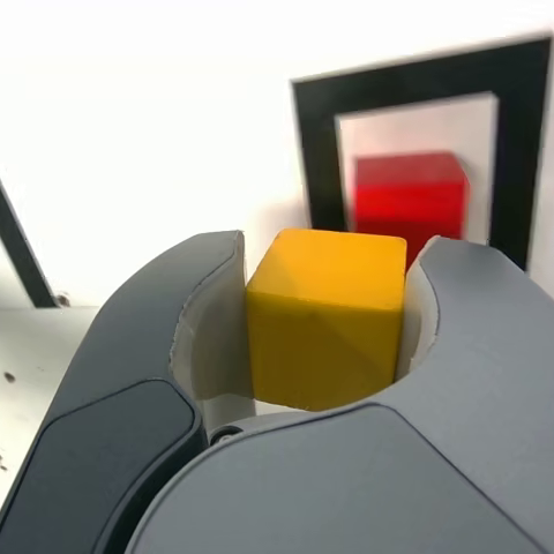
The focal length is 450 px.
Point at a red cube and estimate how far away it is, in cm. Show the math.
Pixel: (410, 196)
Endpoints: (354, 210), (465, 210)
Span in the image = 465 - 354 = 111 px
Physical span ≈ 3.8 cm
Distance = focal length · physical span / span in the image = 450 · 3.8 / 111 = 15.4 cm
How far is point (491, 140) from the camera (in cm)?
18.4
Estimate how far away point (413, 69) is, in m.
0.178
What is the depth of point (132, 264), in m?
0.261
